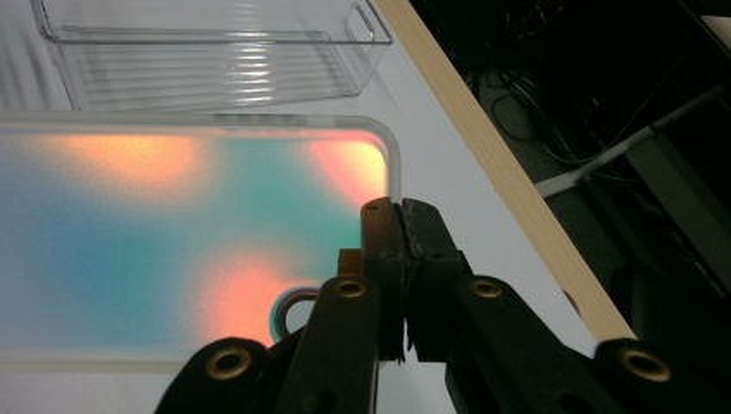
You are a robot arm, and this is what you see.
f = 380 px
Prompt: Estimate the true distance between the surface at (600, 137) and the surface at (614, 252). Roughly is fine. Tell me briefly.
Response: I'd say 0.6 metres.

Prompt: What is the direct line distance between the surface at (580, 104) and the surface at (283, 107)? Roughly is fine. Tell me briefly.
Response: Around 1.8 metres, point to point.

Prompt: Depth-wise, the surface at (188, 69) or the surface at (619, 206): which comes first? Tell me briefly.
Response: The surface at (188, 69) sits closer.

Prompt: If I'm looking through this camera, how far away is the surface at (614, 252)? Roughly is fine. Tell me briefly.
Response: 1.6 metres or so.

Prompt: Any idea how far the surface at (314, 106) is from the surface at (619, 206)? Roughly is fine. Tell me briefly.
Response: About 1.9 metres.

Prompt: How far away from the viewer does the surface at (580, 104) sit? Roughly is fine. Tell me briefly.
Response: The depth is 1.7 metres.

